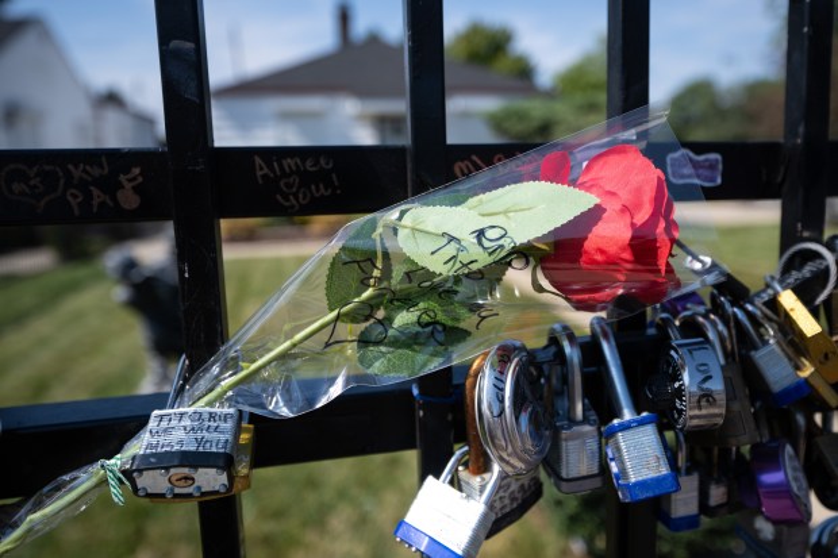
The physical length of the padlock at (630, 433) comes to roughly 4 inches.
To fit around the purple padlock at (777, 483), the fingers should spread 2 inches.
The range from the camera to the combination lock at (688, 381) is 18 inches.
